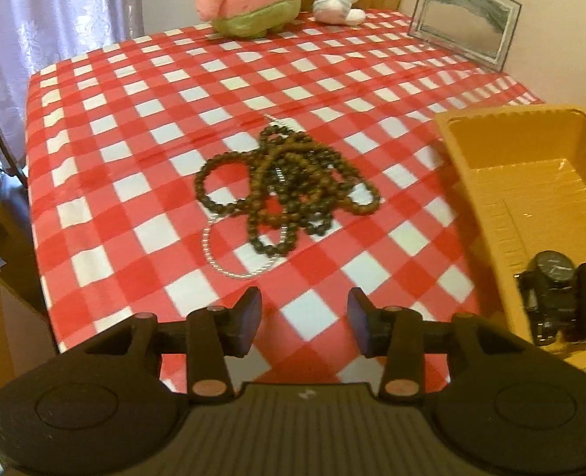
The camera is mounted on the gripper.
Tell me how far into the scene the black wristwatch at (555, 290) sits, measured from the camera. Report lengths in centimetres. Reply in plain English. Looking through the camera, the black wristwatch at (555, 290) is about 19.8 centimetres away.
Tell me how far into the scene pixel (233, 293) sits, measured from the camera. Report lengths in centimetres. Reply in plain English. Looking through the camera, pixel (233, 293) is about 20.8 centimetres away.
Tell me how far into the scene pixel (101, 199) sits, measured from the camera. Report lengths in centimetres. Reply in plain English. Looking through the camera, pixel (101, 199) is about 23.3 centimetres away.
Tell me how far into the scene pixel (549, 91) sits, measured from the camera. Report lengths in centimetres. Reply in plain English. Looking through the camera, pixel (549, 91) is about 49.6 centimetres away.
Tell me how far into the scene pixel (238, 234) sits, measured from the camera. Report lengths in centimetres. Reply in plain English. Looking through the camera, pixel (238, 234) is about 23.6 centimetres away.
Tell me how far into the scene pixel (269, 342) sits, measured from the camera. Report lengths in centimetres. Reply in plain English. Looking through the camera, pixel (269, 342) is about 19.3 centimetres away.
